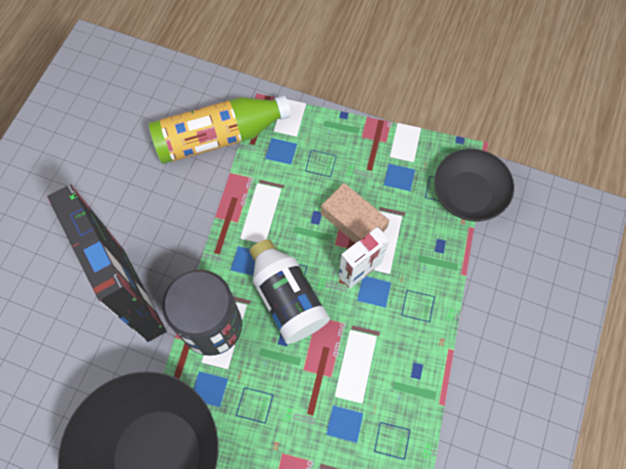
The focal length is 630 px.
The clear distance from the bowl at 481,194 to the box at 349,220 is 71 millimeters.
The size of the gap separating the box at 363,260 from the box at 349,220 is 5 millimeters.
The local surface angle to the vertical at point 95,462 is 27 degrees.
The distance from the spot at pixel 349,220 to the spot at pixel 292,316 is 148 millimeters.
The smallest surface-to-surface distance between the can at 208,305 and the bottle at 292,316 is 29 millimeters.
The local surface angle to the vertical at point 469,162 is 51 degrees.
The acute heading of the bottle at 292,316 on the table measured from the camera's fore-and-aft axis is 30 degrees.
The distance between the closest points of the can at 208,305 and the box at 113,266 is 17 millimeters.
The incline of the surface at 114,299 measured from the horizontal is 90 degrees.
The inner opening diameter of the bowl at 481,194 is 99 millimeters.
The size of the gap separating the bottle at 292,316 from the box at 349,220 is 74 millimeters.
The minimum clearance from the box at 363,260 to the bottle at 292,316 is 40 millimeters.
